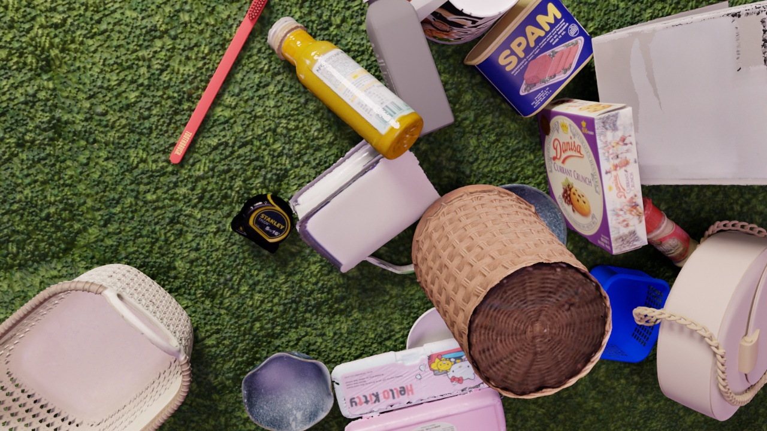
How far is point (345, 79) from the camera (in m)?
0.531
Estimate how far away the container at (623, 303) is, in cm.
70.4
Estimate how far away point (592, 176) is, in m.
0.583
